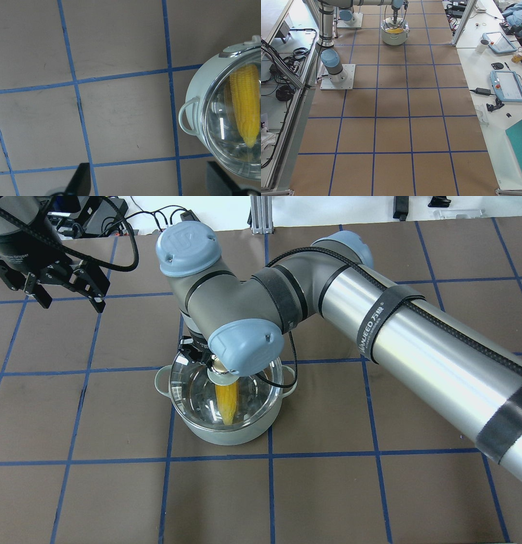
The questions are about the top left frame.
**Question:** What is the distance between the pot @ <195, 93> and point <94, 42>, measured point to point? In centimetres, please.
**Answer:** They're about 26.3 centimetres apart.

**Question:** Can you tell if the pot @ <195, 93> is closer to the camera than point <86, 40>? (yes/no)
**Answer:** yes

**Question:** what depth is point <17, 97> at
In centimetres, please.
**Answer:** Approximately 49.8 centimetres.

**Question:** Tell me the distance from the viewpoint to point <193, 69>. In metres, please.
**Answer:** It's about 0.459 metres away.

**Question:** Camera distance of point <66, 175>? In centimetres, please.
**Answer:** It's about 54.4 centimetres away.

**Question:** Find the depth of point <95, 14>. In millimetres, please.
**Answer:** Point <95, 14> sits about 442 millimetres away.

